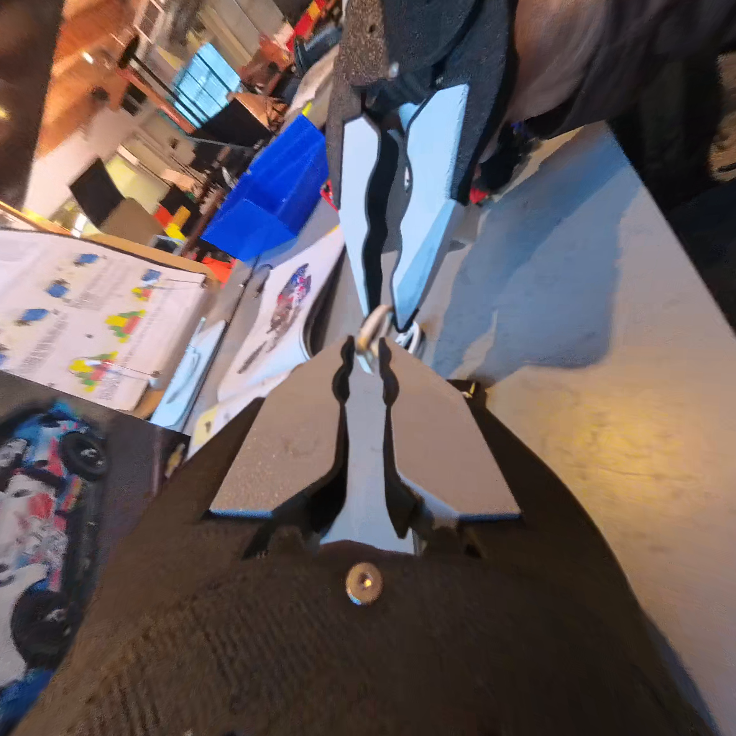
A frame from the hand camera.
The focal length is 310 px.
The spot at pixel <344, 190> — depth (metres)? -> approximately 0.164 metres
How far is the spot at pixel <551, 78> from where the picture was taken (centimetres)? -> approximately 15.6 centimetres
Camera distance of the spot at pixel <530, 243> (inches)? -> approximately 8.4 inches
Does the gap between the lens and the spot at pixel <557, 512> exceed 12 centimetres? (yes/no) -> no
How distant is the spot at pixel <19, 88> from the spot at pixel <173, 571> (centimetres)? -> approximately 659.1 centimetres
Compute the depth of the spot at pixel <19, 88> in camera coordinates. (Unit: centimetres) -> approximately 376.9 centimetres
